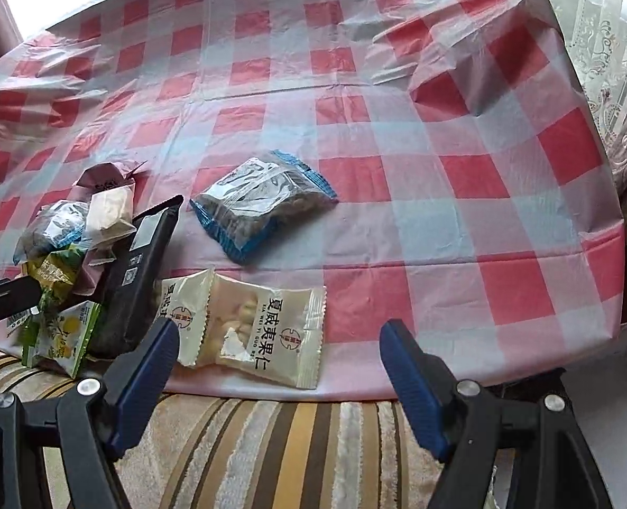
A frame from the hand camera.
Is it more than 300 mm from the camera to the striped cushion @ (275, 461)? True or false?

false

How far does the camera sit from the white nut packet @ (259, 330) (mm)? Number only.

182

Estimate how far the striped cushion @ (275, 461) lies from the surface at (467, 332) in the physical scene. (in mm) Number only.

136

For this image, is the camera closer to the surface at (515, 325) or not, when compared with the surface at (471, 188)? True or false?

true

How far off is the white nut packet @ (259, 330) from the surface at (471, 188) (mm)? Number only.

206

